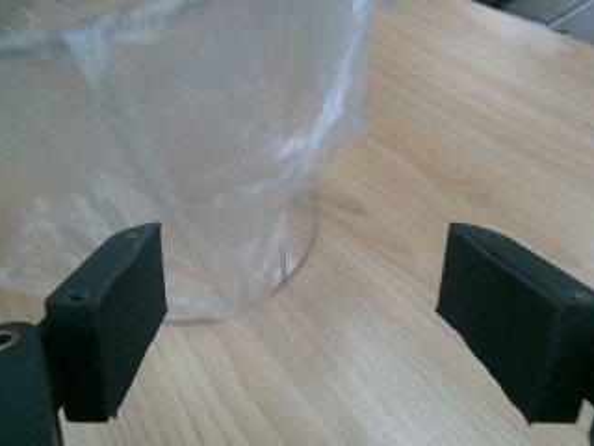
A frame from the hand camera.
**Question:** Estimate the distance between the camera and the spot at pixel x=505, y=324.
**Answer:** 8.0 centimeters

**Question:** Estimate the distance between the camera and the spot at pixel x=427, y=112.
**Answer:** 29.4 centimeters

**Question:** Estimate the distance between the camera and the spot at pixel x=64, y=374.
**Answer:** 6.5 centimeters

